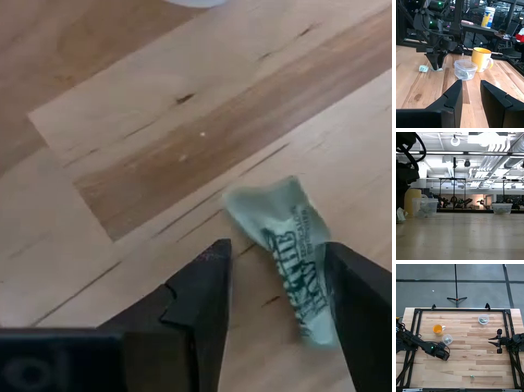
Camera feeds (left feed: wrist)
Input: How far is pixel (x=49, y=35) from me, looking through this camera?
Output: 11.1cm.
Input: Is the crumpled packet @ (x=292, y=256) less than 6cm out from the lens? True or false?
Output: False.
Input: I need the actual distance from the crumpled packet @ (x=292, y=256) to pixel (x=89, y=176), not the on-screen one.
Output: 6.7cm.
Input: Guess how far pixel (x=91, y=137) is from the lens.
Output: 11.2cm.
